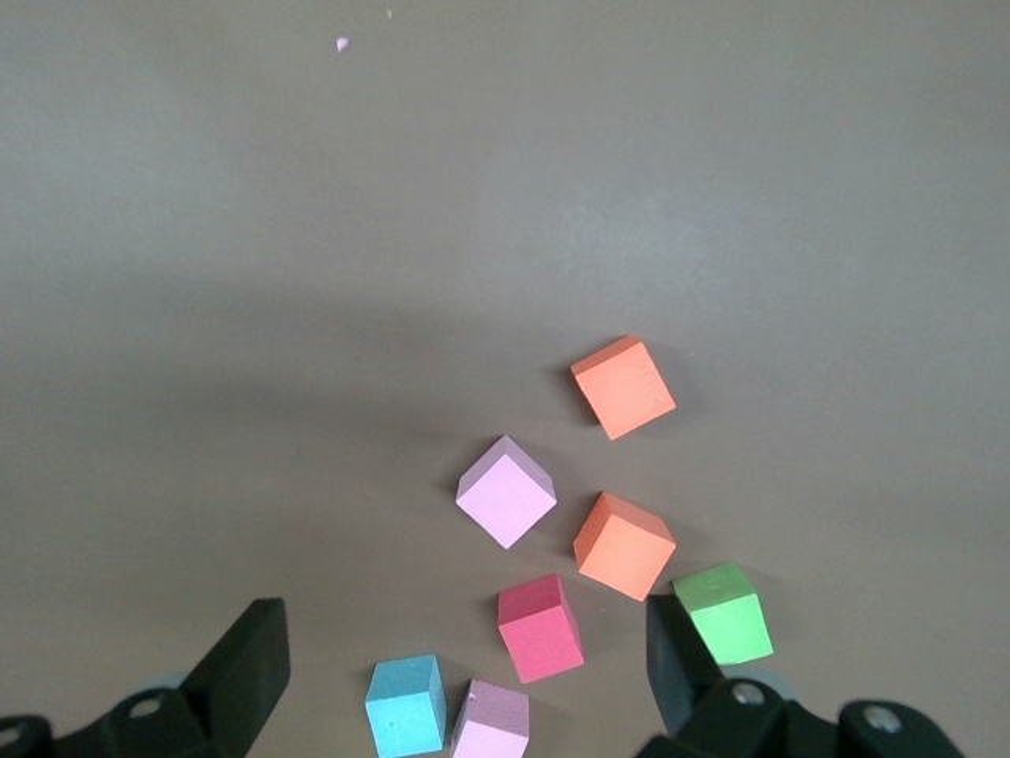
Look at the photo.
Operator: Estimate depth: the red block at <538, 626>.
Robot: Approx. 52.8cm
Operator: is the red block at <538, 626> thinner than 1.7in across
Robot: No
